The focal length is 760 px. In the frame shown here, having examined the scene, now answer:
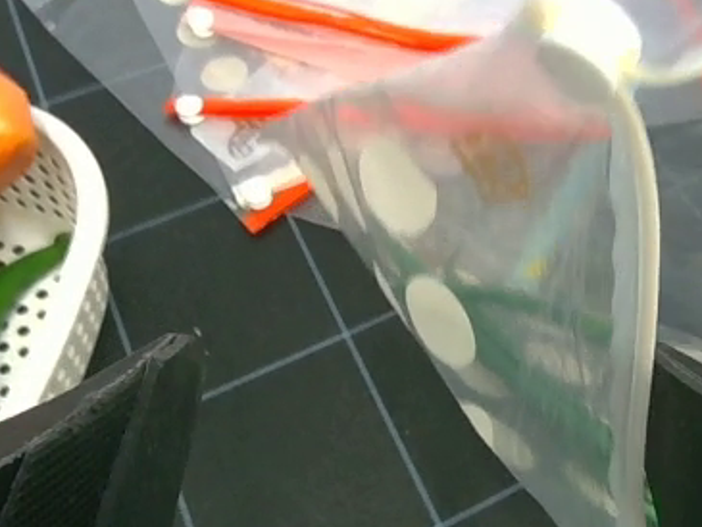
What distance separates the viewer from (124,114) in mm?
467

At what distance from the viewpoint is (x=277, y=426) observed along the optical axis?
375 mm

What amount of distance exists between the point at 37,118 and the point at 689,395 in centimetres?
32.3

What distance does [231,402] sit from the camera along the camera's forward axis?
1.252 ft

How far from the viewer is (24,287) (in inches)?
15.92

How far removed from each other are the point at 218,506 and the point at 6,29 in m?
0.337

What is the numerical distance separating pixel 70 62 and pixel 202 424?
0.828 feet

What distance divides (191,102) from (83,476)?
0.377 meters

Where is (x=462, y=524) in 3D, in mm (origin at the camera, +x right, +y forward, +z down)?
(52, 348, 122)

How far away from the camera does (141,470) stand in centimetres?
12.5

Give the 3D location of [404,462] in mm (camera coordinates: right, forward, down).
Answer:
(26, 363, 96)

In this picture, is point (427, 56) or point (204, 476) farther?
point (427, 56)

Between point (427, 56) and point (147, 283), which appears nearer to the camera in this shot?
point (147, 283)

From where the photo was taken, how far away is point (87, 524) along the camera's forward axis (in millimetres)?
105

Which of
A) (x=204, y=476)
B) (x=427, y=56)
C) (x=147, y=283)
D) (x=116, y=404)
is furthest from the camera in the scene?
(x=427, y=56)

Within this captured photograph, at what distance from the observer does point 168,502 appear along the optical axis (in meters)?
0.137

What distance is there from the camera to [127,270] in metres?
0.419

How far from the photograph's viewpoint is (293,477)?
1.192 feet

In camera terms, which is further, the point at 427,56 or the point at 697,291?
the point at 427,56

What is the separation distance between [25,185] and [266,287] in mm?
131

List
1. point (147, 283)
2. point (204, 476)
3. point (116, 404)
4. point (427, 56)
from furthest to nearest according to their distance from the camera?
point (427, 56)
point (147, 283)
point (204, 476)
point (116, 404)

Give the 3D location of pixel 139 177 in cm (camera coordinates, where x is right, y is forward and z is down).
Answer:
(-11.9, 44.6, -4.9)
